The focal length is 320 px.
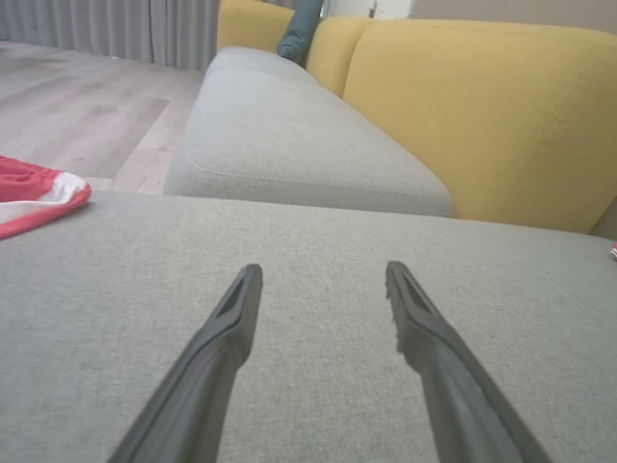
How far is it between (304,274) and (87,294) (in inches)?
5.87

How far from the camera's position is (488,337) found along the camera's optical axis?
22.5 cm

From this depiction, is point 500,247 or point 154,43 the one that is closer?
point 500,247

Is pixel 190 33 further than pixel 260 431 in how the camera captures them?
Yes

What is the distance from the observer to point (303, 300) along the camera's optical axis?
0.749 ft

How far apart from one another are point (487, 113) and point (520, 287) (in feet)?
1.588

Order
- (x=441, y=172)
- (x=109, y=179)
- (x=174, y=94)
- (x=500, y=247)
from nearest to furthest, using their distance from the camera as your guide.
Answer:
1. (x=500, y=247)
2. (x=441, y=172)
3. (x=109, y=179)
4. (x=174, y=94)

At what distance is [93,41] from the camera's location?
9.860 ft

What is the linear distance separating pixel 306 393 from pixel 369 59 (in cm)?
133.1

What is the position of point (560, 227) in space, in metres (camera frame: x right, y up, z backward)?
(0.539, 0.008, -0.637)

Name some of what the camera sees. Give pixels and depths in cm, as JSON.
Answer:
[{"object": "yellow cushions", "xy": [489, 116], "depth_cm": 62.9}]

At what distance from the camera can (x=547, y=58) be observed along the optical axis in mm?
531

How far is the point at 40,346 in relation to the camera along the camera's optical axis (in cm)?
16.8

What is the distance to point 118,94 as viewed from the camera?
1986 mm

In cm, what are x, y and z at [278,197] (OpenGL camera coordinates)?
(-4.9, 5.7, -53.0)

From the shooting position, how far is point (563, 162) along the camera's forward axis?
54.8 cm

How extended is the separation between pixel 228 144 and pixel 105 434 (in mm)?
499

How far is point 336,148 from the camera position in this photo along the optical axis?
634 mm
